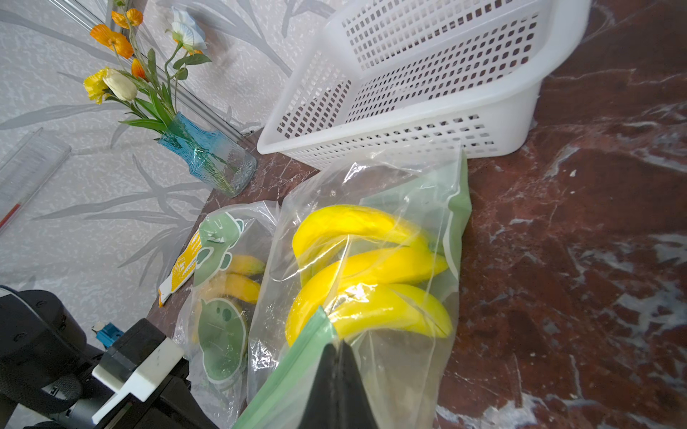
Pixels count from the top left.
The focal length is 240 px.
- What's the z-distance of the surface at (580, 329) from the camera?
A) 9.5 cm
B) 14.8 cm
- B)
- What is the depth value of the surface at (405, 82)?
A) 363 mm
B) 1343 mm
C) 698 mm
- A)
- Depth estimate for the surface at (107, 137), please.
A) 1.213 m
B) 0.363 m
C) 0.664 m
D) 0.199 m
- C)
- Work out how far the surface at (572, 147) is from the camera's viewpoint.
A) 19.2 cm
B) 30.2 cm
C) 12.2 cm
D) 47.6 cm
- A)
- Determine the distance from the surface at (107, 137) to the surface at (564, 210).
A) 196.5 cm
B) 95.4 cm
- B)
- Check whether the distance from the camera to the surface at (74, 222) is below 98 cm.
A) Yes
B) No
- A)
